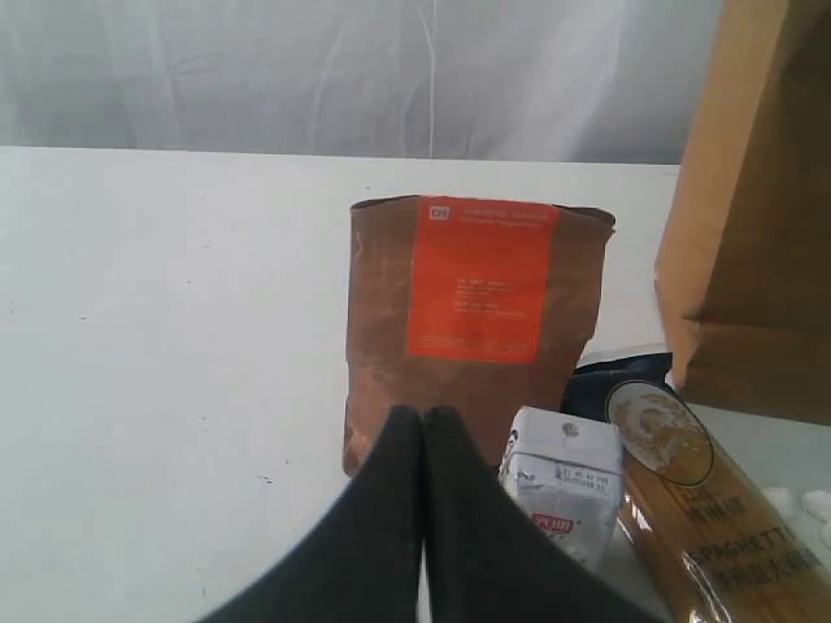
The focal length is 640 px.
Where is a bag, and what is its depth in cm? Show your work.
Pixel: (474, 292)
Endpoints: (348, 333), (584, 342)
Size in pixels = sqrt((584 - 348)^2 + (342 - 333)^2) = 236 px
Real size: about 11.8 cm
Distance from the camera = focal length * real size / size in pixels = 640 * 11.8 / 236 = 32.0 cm
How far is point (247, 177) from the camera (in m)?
0.69
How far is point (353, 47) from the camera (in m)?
0.73
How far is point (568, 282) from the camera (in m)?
0.31
